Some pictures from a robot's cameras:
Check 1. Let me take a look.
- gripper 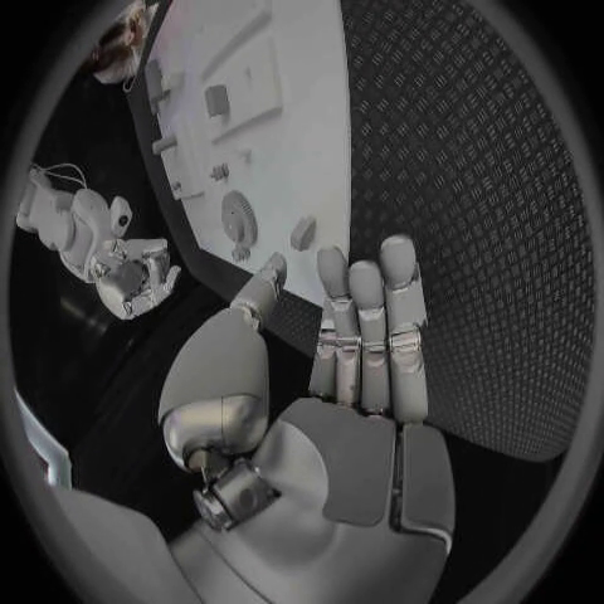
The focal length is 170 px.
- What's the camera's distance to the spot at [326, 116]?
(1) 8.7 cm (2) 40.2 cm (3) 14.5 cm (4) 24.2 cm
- 1
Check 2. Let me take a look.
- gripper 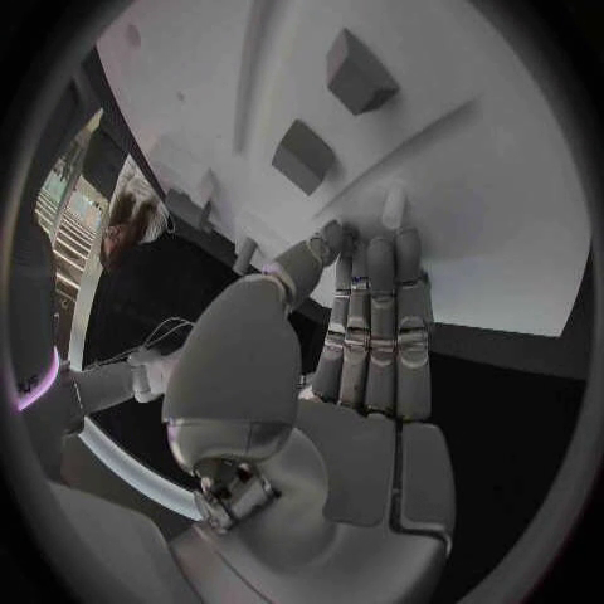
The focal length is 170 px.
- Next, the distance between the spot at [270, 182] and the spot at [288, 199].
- 1.7 cm
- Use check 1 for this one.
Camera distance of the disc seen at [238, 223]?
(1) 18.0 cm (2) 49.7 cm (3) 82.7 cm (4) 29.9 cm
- 1
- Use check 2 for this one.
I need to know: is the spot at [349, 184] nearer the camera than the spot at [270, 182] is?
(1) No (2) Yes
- 2
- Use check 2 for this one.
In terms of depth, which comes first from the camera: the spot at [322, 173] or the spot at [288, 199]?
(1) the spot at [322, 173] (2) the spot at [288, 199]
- 1
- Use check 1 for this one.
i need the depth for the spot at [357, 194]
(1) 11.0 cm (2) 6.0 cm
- 1
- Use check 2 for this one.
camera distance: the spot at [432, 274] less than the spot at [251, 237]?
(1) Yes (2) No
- 1
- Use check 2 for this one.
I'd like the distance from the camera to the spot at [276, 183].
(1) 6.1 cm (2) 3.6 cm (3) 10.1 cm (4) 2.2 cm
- 3
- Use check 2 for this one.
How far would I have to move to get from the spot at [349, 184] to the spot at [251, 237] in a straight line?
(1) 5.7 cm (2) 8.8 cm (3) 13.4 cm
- 3
